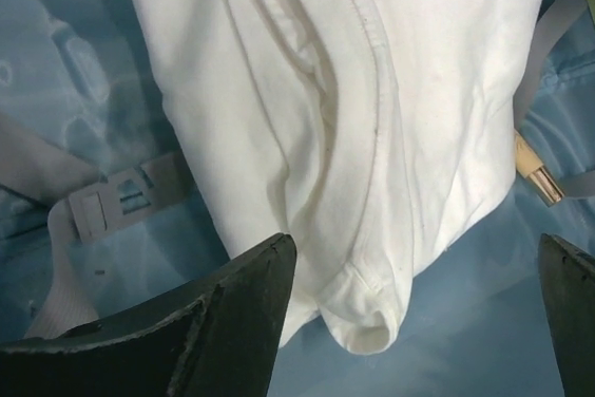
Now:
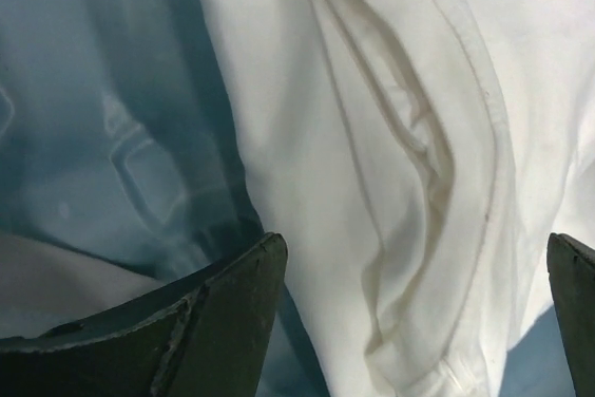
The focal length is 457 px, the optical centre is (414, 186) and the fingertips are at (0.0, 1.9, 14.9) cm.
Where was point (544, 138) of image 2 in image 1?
[433, 69]
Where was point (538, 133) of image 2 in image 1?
[426, 63]
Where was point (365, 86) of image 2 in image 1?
[256, 13]
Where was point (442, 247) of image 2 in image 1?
[337, 158]
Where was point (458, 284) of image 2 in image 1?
[356, 192]
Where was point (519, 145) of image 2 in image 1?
[405, 70]
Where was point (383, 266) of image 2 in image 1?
[287, 180]
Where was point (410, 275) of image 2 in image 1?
[311, 184]
